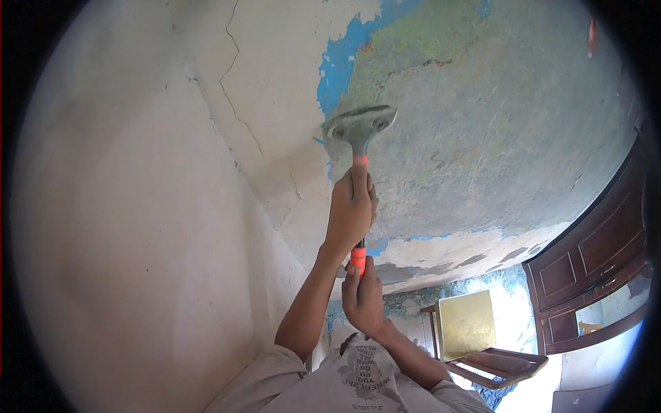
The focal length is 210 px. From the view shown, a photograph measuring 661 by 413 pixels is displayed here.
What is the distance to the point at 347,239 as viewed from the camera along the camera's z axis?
0.278 meters

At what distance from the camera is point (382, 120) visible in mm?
267

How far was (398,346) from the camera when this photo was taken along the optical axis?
0.312 metres

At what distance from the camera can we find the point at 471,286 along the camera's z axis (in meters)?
1.446

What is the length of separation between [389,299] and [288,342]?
50.79 inches

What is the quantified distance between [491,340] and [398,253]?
0.952 meters

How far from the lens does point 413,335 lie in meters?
1.287

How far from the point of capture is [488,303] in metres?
0.988

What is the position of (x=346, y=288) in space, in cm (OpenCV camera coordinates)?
(1.8, 11.7, 32.3)

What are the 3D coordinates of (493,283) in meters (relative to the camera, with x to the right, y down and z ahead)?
(1.408, 0.612, 1.429)

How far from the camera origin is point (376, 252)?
0.745 meters

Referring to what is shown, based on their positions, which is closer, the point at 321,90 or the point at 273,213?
the point at 321,90

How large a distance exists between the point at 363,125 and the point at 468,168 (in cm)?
28.1

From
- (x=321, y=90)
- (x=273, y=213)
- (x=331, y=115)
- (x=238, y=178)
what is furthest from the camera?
(x=273, y=213)

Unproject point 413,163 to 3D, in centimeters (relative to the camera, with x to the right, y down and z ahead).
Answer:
(15.2, -9.8, 38.5)

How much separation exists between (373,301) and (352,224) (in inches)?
5.40

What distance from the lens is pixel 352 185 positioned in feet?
0.928

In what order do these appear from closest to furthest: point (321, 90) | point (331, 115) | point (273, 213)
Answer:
point (321, 90)
point (331, 115)
point (273, 213)

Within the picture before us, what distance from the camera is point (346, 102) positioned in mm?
274

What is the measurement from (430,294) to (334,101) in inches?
62.38

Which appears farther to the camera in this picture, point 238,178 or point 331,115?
point 238,178

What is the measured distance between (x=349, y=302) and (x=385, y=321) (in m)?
0.082
